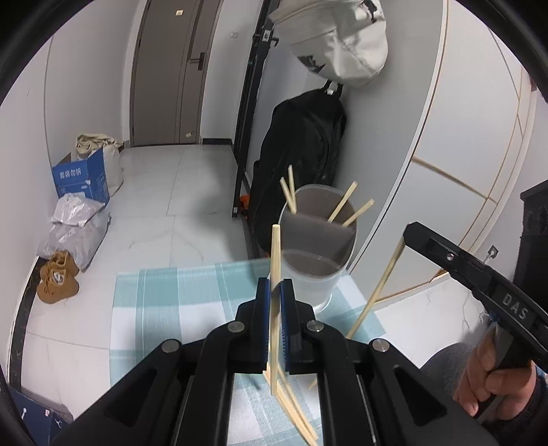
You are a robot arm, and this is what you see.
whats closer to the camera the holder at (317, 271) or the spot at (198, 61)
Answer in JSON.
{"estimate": "holder at (317, 271)"}

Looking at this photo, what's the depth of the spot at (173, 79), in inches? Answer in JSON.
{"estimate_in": 60.6}

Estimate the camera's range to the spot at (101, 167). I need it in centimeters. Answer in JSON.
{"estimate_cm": 89.2}

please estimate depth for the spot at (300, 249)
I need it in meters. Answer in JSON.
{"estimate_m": 0.303}

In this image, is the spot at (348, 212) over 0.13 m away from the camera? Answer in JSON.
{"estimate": true}

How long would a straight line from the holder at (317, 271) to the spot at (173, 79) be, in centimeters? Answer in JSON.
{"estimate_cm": 234.2}

